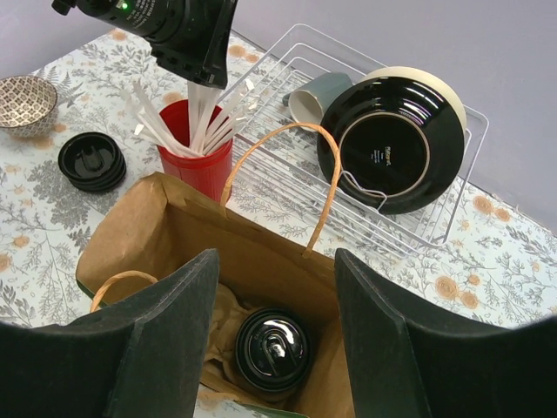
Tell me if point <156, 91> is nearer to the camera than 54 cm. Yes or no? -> No
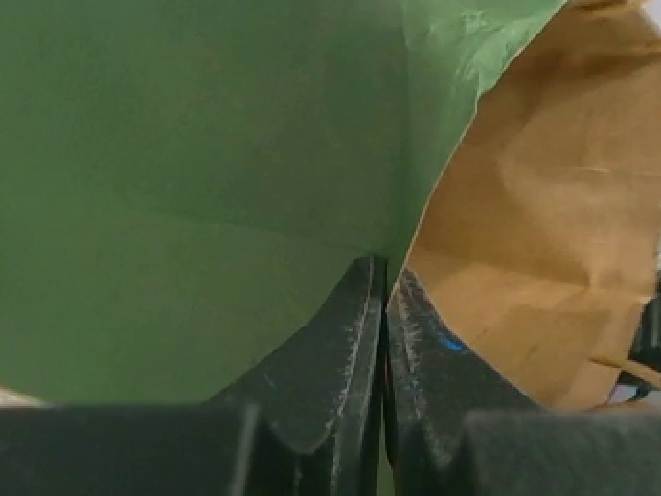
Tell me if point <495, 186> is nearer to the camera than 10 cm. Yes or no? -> No
